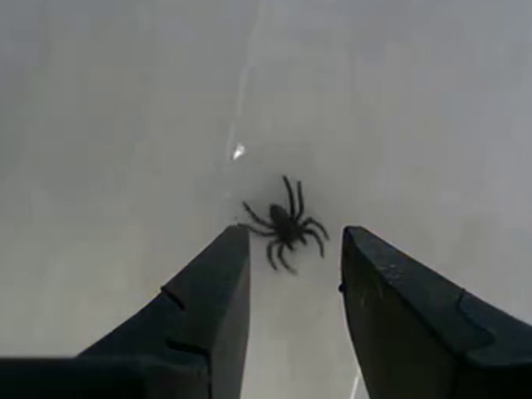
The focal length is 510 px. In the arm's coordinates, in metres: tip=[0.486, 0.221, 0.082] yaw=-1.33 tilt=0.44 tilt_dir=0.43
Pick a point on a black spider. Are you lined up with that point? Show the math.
Black spider: at (287, 225)
Spot straight below the gripper: (308, 239)
Gap right in the image ≈ -0.007 m
Gap up in the image ≈ 0.005 m
Image right, in the arm's axes = (cos(yaw), sin(yaw)) = (cos(-1.33), sin(-1.33)) = (0.238, -0.971)
Image up, in the arm's axes = (-sin(yaw), cos(yaw)) = (0.971, 0.238)
Move = gap right × image right + gap up × image up = -0.007 × (0.238, -0.971) + 0.005 × (0.971, 0.238) = (0.003, 0.008) m
New position = tip + move = (0.486, 0.221) + (0.003, 0.008) = (0.489, 0.229) m
Length of the move = √(0.003² + 0.008²) = 0.009 m
Lined up (within 0.02 m)? 0.009 < 0.02, so yes
